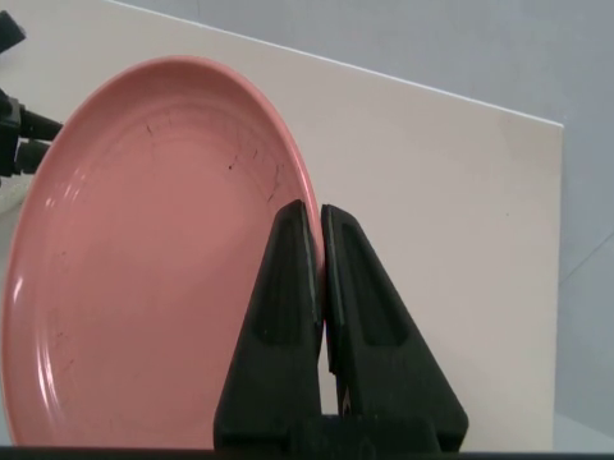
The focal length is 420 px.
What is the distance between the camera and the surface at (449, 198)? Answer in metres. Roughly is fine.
Somewhere near 0.56 metres.
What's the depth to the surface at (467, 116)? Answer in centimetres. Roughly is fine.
I'd say 65 centimetres.
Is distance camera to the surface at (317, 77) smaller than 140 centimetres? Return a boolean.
true
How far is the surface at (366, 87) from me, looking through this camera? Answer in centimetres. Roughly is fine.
Close to 68 centimetres.
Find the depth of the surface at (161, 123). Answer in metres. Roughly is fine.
I'd say 0.18 metres.
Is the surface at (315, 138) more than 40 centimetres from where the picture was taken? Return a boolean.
true
